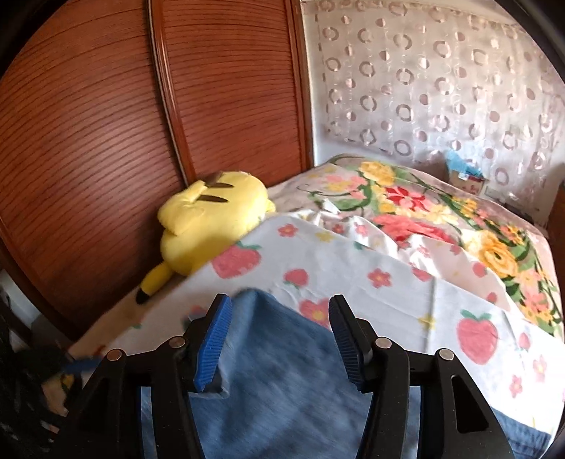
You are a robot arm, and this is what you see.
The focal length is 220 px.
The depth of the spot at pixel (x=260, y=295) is 213 millimetres.
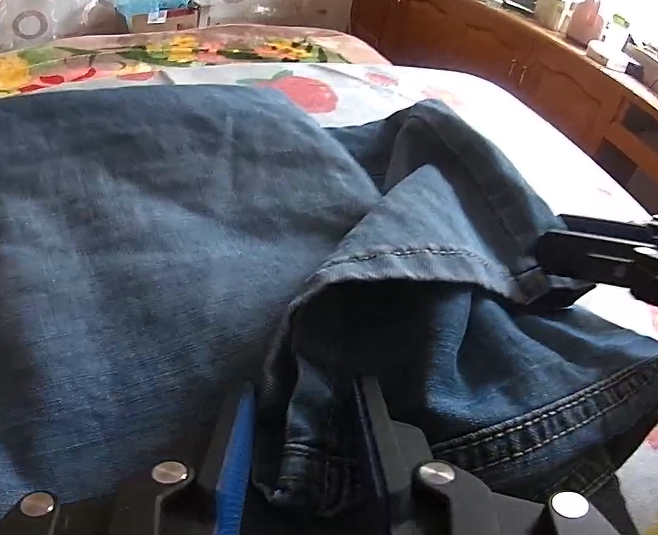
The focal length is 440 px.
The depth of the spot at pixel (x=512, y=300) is 137 millimetres.
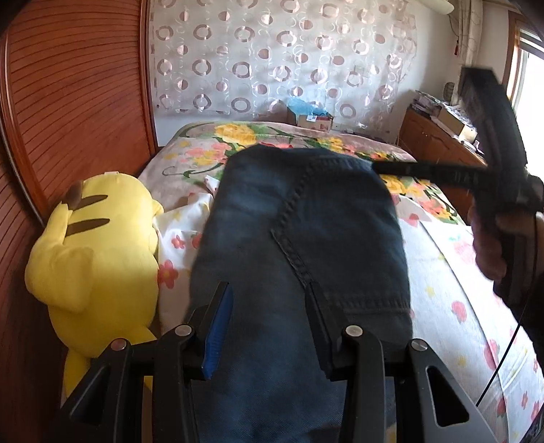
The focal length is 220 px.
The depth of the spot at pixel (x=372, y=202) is 186 millimetres.
